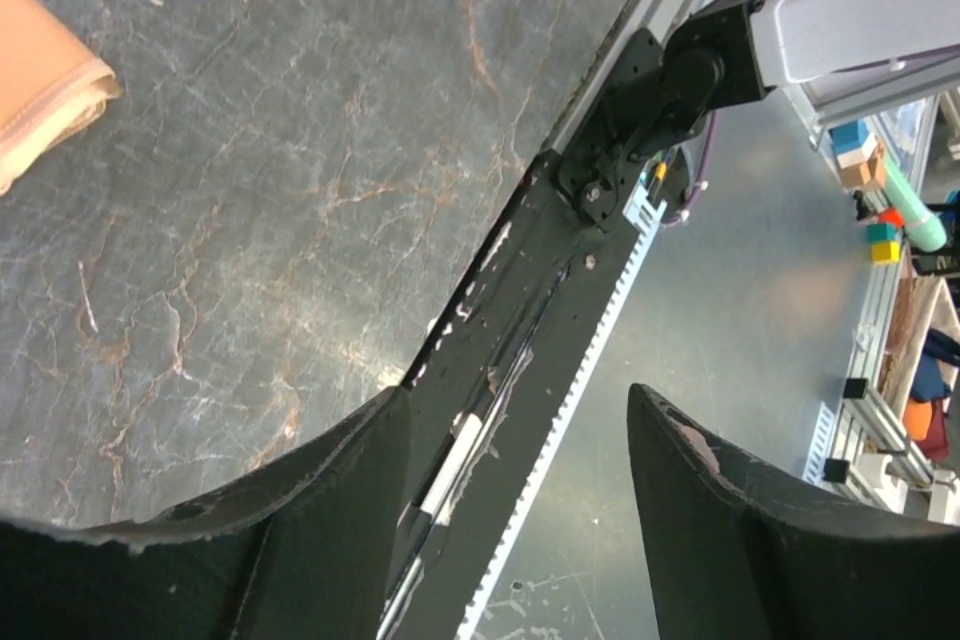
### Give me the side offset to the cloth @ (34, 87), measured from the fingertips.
Left by 0.203 metres.

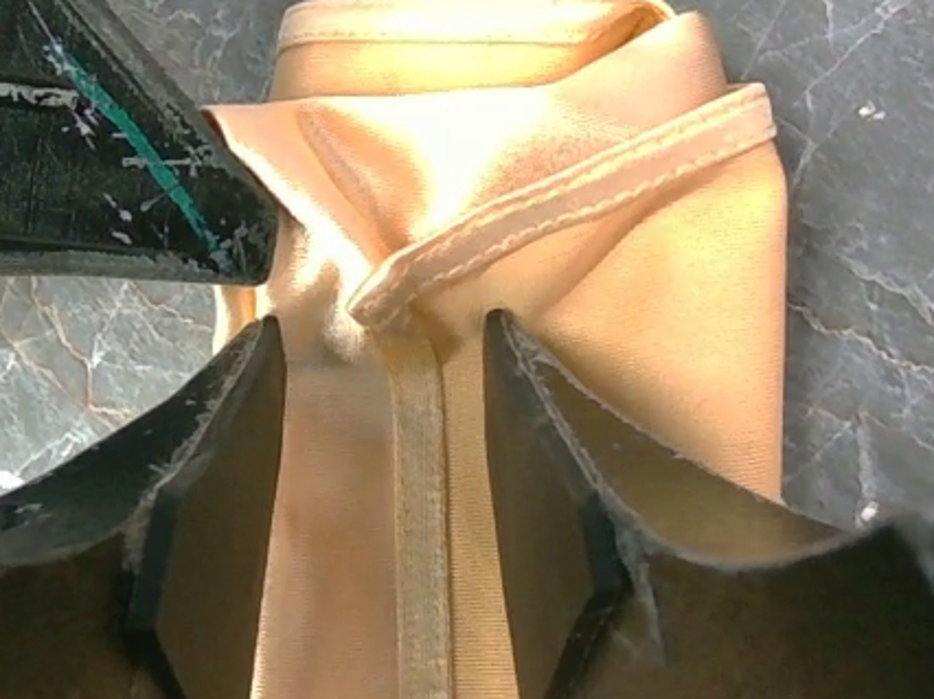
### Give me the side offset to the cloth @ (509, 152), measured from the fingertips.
Right by 0.019 metres.

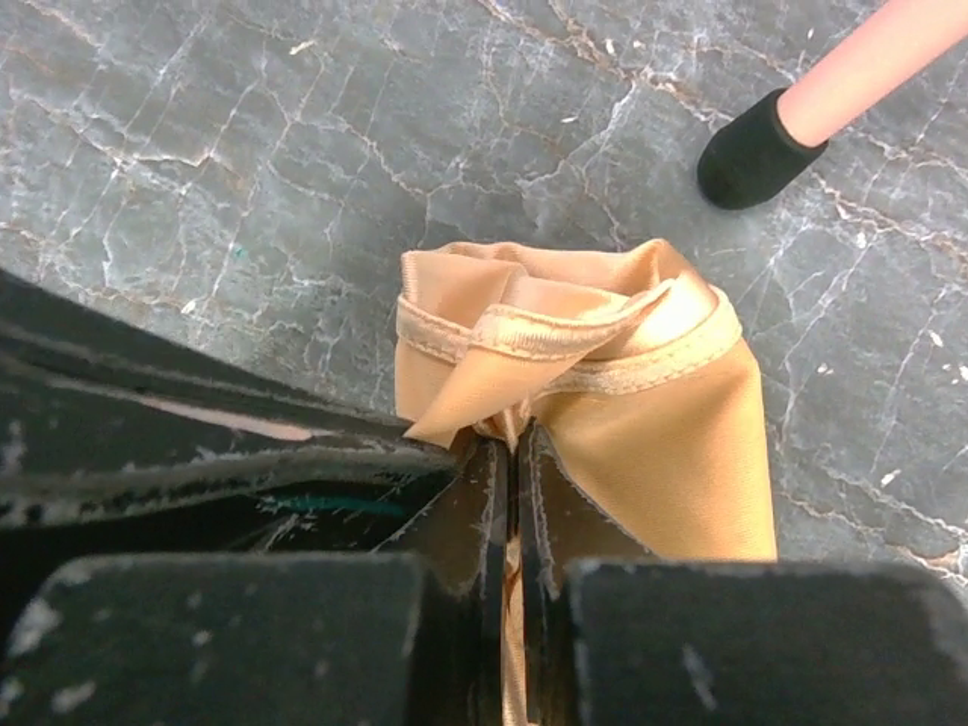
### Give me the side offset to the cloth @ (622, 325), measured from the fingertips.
Right by 0.019 metres.

